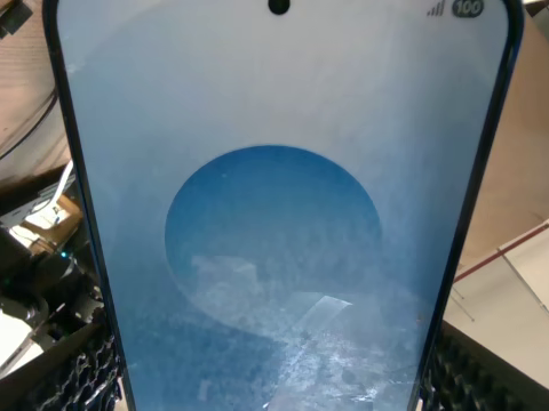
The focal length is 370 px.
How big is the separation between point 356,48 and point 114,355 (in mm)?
87

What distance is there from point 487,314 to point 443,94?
3.415m

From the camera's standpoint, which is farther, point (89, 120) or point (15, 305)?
point (15, 305)

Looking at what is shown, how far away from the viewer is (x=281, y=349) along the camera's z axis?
0.280 ft

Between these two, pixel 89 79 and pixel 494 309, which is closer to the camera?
pixel 89 79

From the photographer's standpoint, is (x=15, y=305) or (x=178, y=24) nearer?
(x=178, y=24)

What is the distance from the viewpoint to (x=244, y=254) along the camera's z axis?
3.01 inches

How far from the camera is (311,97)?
6.4 centimetres

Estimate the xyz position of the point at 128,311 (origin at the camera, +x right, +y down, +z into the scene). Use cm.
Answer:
(-3.3, 2.4, 8.3)

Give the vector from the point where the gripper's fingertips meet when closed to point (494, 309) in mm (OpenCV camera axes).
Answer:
(1720, 784, 2795)

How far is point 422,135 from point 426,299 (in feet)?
0.117

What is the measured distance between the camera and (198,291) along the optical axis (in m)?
0.080

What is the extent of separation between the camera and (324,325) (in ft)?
0.269

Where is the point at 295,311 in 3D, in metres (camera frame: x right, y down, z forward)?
(0.005, 0.023, 0.081)

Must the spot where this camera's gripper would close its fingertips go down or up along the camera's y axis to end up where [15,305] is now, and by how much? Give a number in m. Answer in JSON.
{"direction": "down", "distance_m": 0.086}

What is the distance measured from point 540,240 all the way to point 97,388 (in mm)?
3315

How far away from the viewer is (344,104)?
65mm

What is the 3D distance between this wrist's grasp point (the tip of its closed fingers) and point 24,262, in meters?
0.476

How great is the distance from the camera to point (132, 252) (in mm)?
77

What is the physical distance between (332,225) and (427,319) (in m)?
0.031

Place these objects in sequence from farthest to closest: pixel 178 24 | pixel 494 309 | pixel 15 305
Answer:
pixel 494 309, pixel 15 305, pixel 178 24

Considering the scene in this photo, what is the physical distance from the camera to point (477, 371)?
6.8cm

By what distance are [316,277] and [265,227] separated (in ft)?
0.051

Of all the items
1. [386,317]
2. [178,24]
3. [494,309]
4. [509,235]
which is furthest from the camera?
[494,309]

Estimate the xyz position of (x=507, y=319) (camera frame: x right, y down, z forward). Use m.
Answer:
(1.753, 0.858, 2.787)

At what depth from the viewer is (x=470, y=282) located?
3.111 m

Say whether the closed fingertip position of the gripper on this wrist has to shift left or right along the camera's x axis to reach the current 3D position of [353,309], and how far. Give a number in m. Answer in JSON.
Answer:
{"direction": "right", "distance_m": 0.019}
